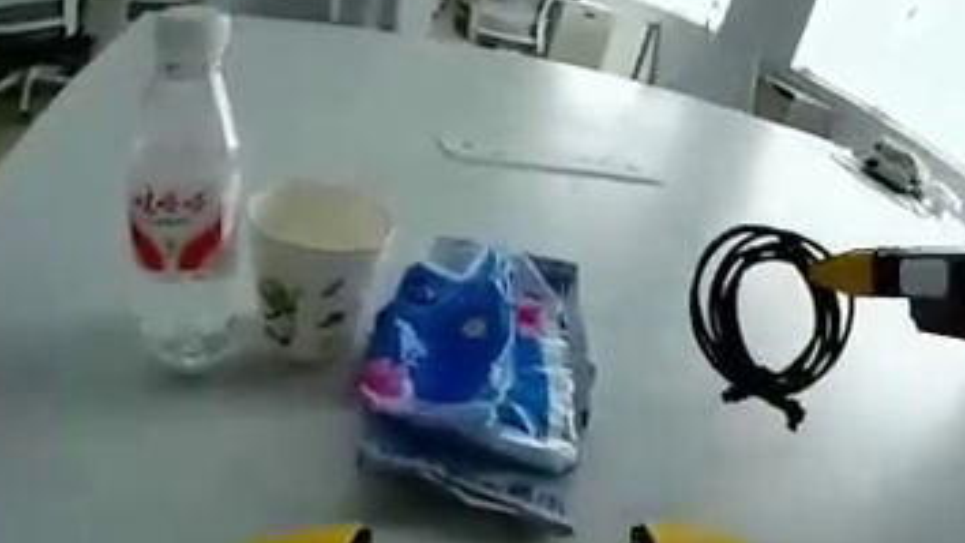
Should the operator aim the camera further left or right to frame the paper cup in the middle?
Left.

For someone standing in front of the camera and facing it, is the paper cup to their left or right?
Right.

